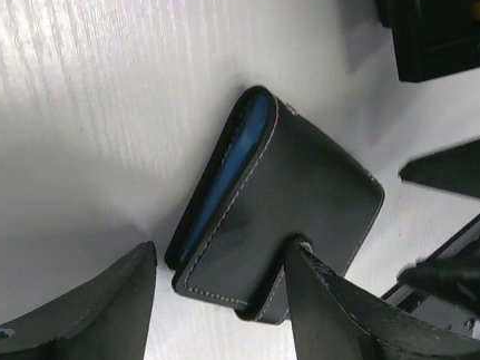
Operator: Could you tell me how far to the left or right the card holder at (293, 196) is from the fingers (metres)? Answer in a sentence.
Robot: Compared with the fingertips, the card holder at (293, 196) sits off to the side by 0.028 metres to the right.
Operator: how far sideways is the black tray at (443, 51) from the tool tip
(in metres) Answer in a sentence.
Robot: The side-to-side move that centers the gripper on the black tray at (443, 51) is 0.084 metres to the right.
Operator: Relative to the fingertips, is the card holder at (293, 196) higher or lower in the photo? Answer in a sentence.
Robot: The card holder at (293, 196) is higher in the photo.
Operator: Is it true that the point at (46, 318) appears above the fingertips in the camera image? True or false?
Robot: False.
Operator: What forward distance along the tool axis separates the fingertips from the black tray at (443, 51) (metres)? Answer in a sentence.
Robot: The approach depth from the fingertips to the black tray at (443, 51) is about 0.065 metres.
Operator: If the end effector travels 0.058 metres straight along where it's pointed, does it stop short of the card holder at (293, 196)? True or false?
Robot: False.
